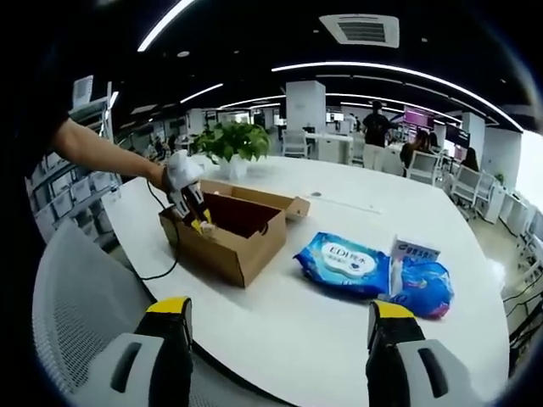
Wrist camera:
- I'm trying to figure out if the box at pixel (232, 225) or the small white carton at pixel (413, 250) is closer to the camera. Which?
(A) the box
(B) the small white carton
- (B)
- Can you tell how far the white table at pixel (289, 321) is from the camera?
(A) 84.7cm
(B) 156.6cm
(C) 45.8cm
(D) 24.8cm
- (D)
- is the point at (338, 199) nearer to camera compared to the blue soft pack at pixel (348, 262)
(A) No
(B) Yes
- (A)
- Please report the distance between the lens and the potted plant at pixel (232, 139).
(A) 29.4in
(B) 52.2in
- (A)
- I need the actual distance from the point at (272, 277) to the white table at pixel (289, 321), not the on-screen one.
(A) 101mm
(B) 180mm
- (A)
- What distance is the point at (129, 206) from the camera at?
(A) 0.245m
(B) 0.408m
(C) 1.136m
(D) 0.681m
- (D)
